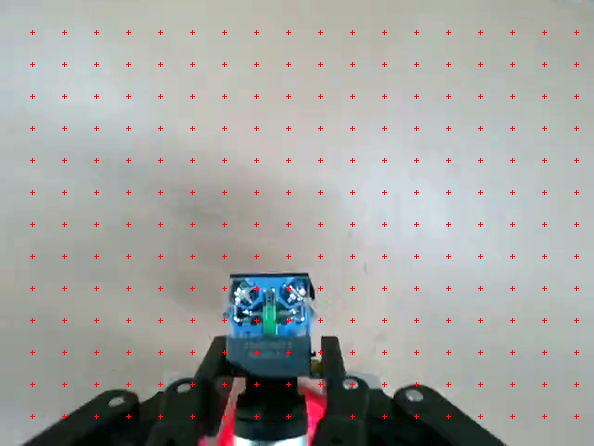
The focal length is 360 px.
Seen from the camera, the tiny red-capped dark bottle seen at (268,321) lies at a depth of 5.1 inches.
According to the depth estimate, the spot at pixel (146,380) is 13.2 inches from the camera.
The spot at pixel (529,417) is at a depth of 12.7 inches.
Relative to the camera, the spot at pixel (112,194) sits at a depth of 12.5 inches.
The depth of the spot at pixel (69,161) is 12.4 inches.
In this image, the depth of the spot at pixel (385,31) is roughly 11.5 inches.
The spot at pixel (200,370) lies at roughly 4.8 inches from the camera.
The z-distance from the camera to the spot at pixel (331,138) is 12.0 inches.
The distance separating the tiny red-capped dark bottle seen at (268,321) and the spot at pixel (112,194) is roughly 9.9 inches.
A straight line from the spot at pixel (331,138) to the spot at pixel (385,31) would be 3.8 inches long.
